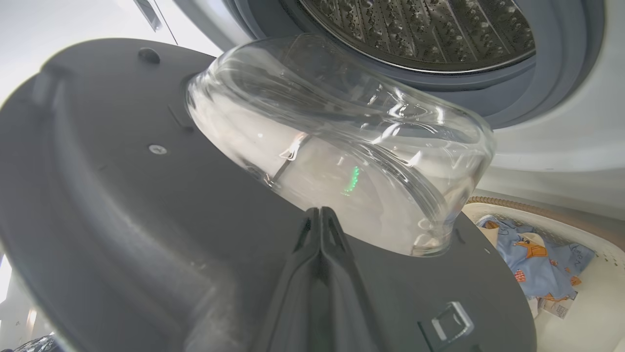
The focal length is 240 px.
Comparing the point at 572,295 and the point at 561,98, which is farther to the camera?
the point at 572,295

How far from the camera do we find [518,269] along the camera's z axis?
0.346m

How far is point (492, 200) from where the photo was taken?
0.403 meters

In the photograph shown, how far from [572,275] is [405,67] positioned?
38.6cm

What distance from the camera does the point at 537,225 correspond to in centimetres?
37.0

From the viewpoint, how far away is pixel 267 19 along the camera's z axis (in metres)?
0.268

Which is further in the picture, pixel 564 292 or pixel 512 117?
pixel 564 292

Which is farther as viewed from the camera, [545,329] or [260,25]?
[545,329]

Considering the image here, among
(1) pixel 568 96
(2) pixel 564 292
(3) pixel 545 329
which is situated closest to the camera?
(1) pixel 568 96

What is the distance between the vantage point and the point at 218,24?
0.954ft

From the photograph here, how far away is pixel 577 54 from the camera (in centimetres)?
11.9

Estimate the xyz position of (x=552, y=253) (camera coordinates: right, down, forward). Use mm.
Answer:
(351, 113, 336)

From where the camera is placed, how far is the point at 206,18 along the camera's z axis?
279 mm

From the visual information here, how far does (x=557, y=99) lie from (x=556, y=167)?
0.461 ft

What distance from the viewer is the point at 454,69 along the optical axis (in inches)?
13.06

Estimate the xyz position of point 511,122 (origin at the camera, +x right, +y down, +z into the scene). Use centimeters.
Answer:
(19.5, -5.2, 22.9)

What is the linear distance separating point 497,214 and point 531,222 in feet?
0.156

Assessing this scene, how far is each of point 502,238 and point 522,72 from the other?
26.4 cm

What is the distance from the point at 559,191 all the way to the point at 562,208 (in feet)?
0.075

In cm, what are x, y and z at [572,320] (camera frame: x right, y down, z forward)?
(39.8, 22.2, 34.0)

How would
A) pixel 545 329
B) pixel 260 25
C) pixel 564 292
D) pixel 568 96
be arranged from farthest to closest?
pixel 545 329
pixel 564 292
pixel 260 25
pixel 568 96

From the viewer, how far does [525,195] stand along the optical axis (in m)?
0.361

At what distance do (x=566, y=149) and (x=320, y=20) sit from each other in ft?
1.073
